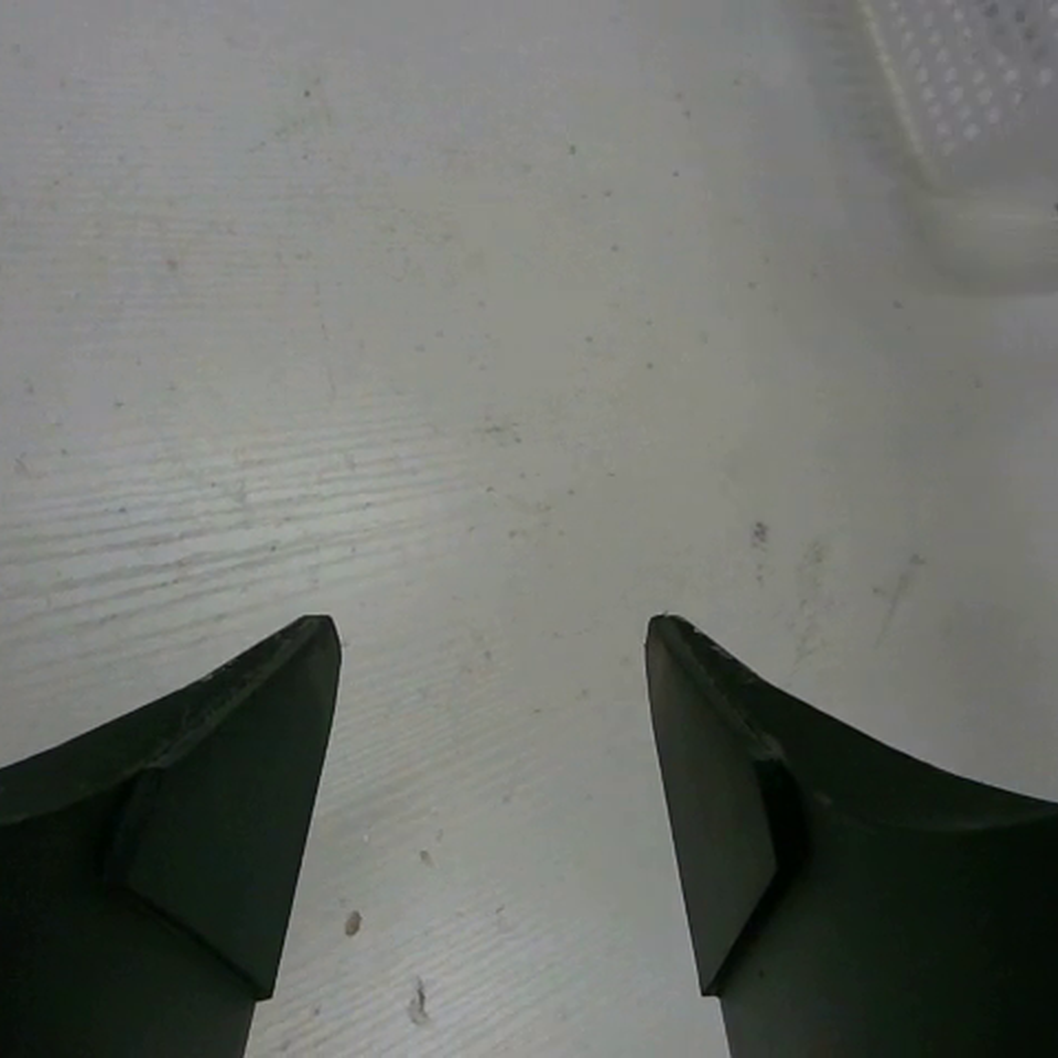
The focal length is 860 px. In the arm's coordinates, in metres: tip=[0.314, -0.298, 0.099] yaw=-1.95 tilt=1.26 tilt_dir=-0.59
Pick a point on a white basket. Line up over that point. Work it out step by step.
White basket: pixel (1028, 100)
Going straight down, the gripper lands at: (312, 697)
Error right in the picture ≈ 0.299 m
Error up in the picture ≈ 0.289 m
Picture right, in the arm's axes = (cos(yaw), sin(yaw)) = (cos(-1.95), sin(-1.95)) = (-0.370, -0.929)
Picture up, in the arm's axes = (-sin(yaw), cos(yaw)) = (0.929, -0.370)
Move = error right * picture right + error up * picture up = 0.299 * (-0.370, -0.929) + 0.289 * (0.929, -0.370) = (0.158, -0.385) m
New position = tip + move = (0.314, -0.298) + (0.158, -0.385) = (0.472, -0.683) m
Length of the move = sqrt(0.158^2 + (-0.385)^2) = 0.416 m
Lined up before moving (within 0.02 m)? 0.416 >= 0.02, so no
